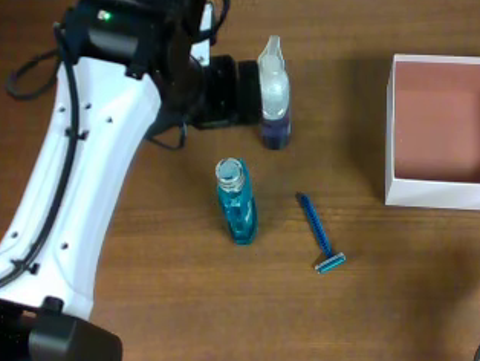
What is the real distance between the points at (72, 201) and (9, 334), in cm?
11.3
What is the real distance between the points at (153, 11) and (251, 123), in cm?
20.5
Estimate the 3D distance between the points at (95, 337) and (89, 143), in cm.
13.0
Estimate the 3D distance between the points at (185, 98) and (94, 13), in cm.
13.6
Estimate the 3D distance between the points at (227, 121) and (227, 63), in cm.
5.7
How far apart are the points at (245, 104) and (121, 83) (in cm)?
21.9
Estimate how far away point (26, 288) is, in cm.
44.0
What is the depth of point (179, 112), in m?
0.649
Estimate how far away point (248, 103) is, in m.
0.695
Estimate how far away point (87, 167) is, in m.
0.469
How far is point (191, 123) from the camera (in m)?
0.679
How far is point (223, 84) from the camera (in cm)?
68.0
